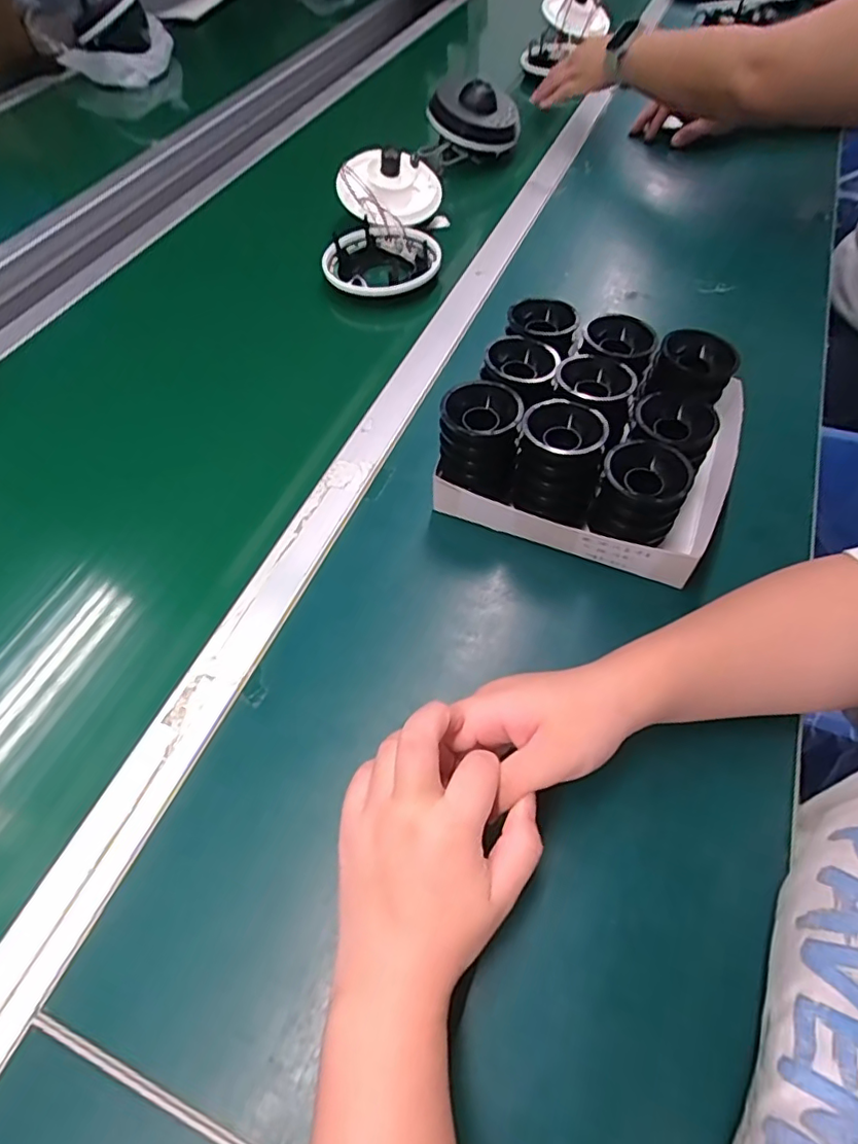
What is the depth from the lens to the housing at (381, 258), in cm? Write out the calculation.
Edges: (321, 261), (441, 265)
Actual size across the view ≈ 13.8 cm
Size in pixels = √((441 - 321)² + (265 - 261)²) = 120 px
Focal length ≈ 580 px
Depth = focal length · actual size / size in pixels = 580 · 13.8 / 120 = 66.7 cm
